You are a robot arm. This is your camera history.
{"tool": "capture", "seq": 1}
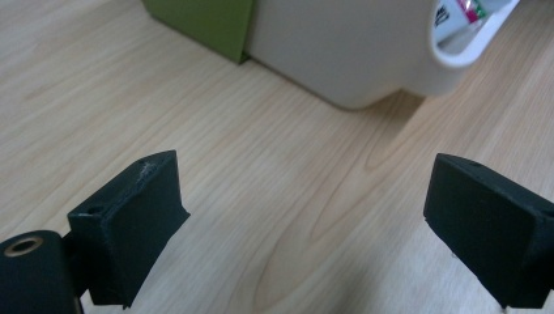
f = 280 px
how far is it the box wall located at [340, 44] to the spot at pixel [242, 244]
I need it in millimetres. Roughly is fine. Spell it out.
One hundred nine millimetres.
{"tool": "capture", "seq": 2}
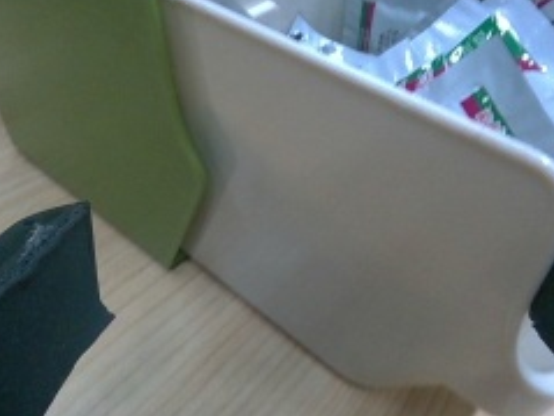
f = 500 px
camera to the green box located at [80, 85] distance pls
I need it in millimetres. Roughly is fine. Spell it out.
One hundred sixty-three millimetres.
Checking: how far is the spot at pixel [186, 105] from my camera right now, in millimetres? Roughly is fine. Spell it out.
One hundred thirty-six millimetres.
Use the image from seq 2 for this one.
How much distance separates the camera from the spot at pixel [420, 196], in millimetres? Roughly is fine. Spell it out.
Ninety-one millimetres.
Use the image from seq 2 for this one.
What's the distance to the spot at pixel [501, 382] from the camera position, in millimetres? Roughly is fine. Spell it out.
One hundred six millimetres.
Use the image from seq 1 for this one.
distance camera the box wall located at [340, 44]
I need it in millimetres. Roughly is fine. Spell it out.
One hundred forty-one millimetres.
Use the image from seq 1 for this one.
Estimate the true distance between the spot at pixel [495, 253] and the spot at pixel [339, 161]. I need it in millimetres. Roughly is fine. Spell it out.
Ninety-nine millimetres.
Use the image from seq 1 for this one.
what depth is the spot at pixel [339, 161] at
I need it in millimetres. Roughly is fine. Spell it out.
One hundred fifty-eight millimetres.
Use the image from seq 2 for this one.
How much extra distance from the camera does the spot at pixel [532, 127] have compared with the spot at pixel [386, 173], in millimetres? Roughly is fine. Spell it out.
Sixty millimetres.
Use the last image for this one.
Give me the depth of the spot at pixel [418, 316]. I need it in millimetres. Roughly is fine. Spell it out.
One hundred thirteen millimetres.
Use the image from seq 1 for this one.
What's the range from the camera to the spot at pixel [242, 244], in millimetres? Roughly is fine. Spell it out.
One hundred thirty-seven millimetres.
